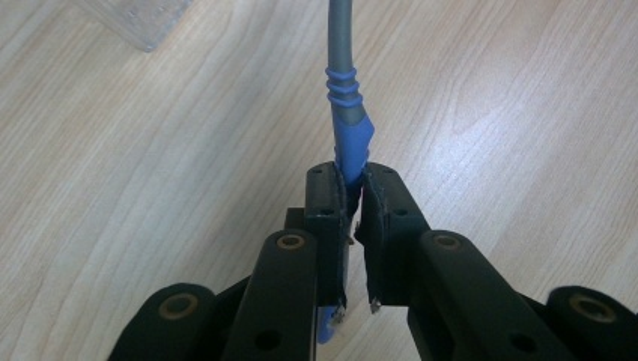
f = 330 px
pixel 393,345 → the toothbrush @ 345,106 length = 12.8 cm
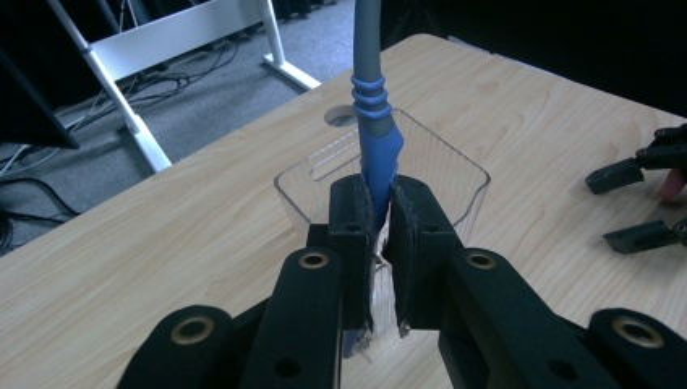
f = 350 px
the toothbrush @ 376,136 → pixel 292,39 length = 216.5 cm
